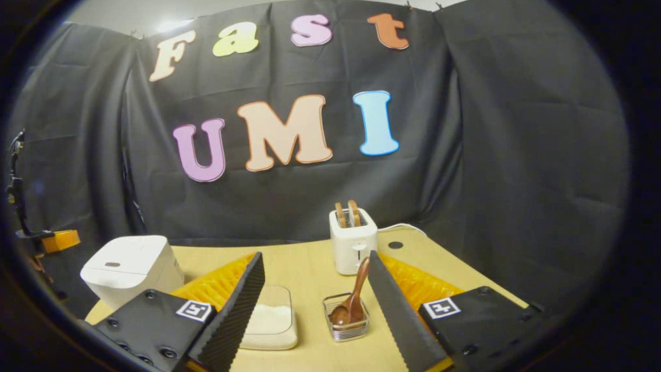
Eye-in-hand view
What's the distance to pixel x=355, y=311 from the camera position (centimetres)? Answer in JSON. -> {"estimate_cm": 31.1}
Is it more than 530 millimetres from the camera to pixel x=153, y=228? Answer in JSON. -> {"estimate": true}
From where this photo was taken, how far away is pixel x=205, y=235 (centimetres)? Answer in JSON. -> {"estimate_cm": 84.7}
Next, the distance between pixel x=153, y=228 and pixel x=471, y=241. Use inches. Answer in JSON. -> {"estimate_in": 61.9}
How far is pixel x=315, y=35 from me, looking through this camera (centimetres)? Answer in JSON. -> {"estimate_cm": 75.1}
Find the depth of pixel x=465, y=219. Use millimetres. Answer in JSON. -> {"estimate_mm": 867}
